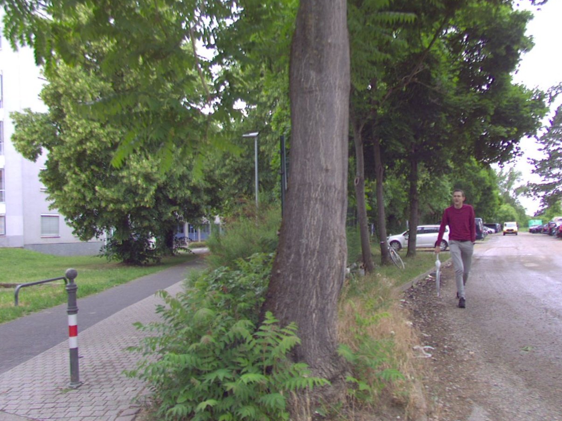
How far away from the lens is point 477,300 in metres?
8.43

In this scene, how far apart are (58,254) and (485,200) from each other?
63.6 m

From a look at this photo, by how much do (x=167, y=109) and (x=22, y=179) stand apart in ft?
102

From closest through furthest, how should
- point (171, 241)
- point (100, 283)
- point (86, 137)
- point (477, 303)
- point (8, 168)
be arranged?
point (477, 303)
point (100, 283)
point (86, 137)
point (171, 241)
point (8, 168)

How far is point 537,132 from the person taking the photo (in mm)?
18496

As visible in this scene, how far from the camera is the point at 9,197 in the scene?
30964 millimetres

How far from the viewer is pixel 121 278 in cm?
1388

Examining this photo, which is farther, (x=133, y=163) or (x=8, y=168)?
(x=8, y=168)

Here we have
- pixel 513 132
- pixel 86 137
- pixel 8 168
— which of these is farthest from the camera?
pixel 8 168

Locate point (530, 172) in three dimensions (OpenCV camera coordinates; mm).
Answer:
(34635, -5093, 64340)

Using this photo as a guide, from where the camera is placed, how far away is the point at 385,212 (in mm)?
30713

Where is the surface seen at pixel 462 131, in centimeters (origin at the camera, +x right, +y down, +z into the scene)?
(635, -270, 1624)

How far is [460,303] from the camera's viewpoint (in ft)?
26.1

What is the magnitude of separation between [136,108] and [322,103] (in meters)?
1.63

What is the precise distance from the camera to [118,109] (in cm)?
442

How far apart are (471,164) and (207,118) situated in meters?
18.1

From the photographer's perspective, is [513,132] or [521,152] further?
[521,152]

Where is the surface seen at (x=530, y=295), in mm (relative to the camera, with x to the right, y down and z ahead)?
(4782, 1592, 8782)

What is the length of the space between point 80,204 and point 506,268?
1468 centimetres

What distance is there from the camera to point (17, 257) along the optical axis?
85.9 ft

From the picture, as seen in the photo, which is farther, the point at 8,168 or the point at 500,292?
the point at 8,168

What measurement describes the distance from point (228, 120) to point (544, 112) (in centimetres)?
1502

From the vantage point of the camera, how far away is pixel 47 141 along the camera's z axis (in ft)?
59.3
